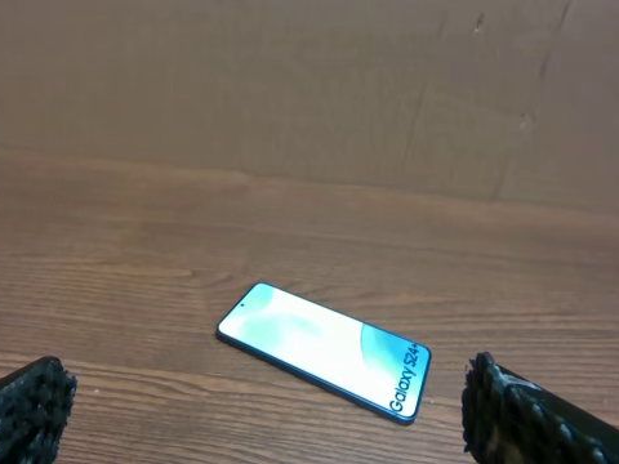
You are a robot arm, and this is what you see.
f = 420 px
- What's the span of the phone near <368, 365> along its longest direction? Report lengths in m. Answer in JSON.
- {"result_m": 0.157}
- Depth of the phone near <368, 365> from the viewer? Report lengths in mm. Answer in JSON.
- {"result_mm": 312}
